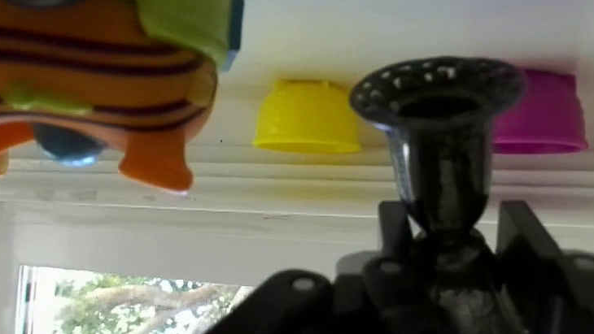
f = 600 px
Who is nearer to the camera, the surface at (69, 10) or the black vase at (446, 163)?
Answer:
surface at (69, 10)
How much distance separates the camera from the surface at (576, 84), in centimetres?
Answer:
29.1
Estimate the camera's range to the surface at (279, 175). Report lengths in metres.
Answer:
0.357
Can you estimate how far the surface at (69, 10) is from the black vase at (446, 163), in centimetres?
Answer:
10.2
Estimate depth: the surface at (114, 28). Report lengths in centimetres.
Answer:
13.1
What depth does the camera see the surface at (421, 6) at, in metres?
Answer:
0.194
